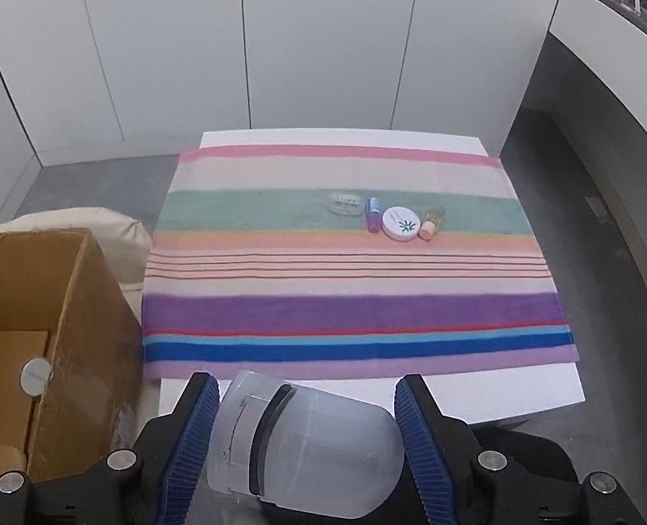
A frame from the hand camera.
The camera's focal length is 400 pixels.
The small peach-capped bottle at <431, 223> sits 567 millimetres from the camera.
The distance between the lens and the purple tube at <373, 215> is 579 millimetres.
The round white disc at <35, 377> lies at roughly 378 millimetres from the camera.
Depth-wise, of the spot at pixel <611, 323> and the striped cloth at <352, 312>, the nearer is the striped cloth at <352, 312>.
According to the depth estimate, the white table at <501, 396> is 438 millimetres from the camera.
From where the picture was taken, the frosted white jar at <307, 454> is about 101 millimetres away.
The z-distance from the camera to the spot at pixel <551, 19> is 900 millimetres.
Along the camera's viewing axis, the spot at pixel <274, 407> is 107 millimetres out.
